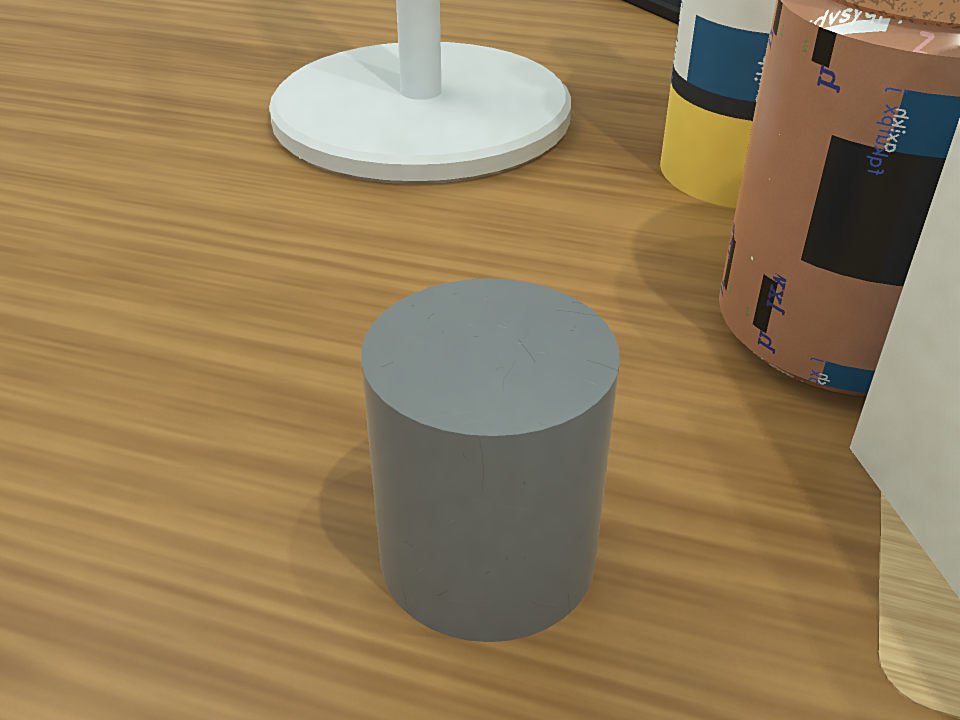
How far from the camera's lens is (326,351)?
32.4 centimetres

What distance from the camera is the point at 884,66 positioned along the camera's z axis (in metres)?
0.241

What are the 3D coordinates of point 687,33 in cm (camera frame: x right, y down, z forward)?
(8.5, -13.4, 38.6)

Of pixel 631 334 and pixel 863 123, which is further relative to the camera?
pixel 631 334

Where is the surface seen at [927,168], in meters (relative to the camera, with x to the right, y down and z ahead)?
(0.119, -0.051, 0.250)

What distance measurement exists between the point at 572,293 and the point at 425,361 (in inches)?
6.07

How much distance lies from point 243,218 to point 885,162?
254 mm

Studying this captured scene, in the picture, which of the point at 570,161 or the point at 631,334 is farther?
the point at 570,161

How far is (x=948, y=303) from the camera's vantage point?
233 mm

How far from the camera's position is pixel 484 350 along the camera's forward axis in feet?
0.695

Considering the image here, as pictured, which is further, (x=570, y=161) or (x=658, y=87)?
(x=658, y=87)

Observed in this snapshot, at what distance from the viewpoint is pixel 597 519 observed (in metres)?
0.230

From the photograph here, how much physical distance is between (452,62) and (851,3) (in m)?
0.289

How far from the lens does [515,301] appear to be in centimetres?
22.7

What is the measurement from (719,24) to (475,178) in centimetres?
12.3

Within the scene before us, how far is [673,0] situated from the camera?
23.64 inches

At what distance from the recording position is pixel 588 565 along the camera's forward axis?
236 millimetres
